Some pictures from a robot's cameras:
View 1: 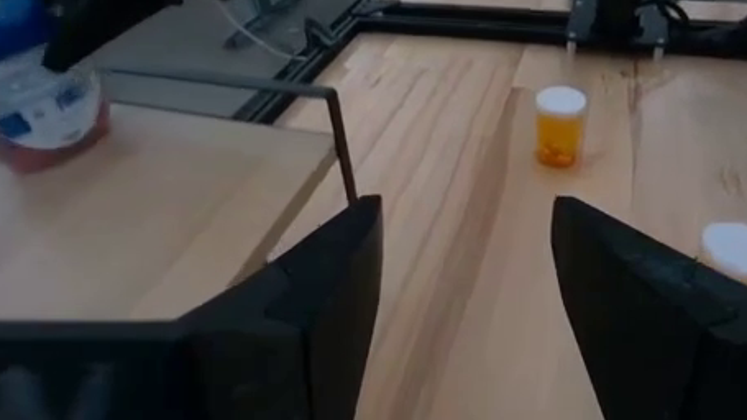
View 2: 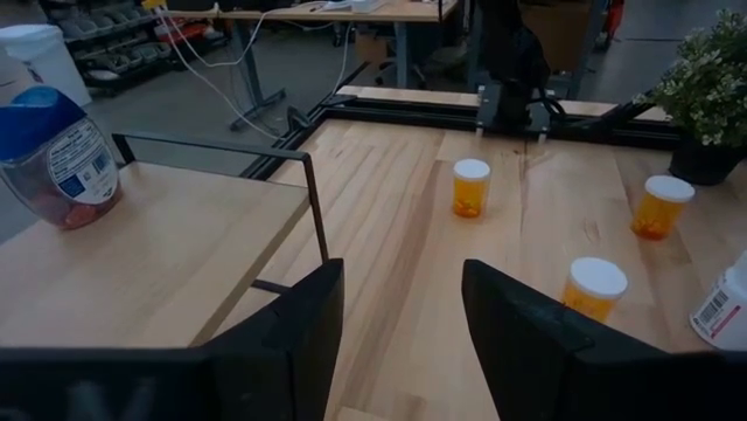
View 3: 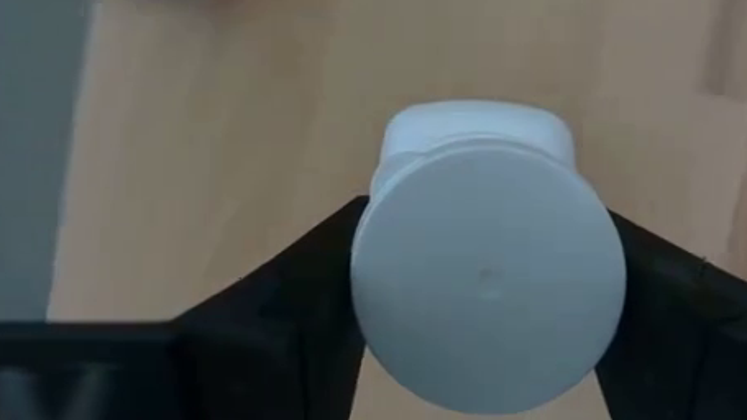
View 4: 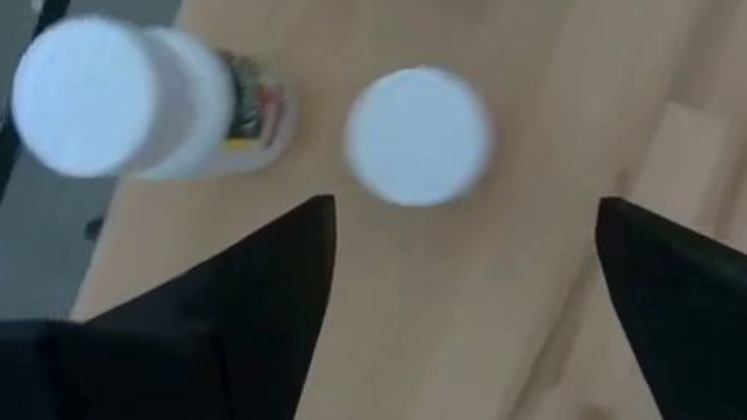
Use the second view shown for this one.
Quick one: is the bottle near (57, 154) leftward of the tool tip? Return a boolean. True
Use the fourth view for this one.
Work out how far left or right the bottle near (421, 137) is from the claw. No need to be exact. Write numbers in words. Left twelve millimetres
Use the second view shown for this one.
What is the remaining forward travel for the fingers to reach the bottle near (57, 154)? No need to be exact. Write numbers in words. One hundred fifty-three millimetres
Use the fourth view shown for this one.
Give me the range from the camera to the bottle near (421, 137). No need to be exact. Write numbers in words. One hundred forty-four millimetres
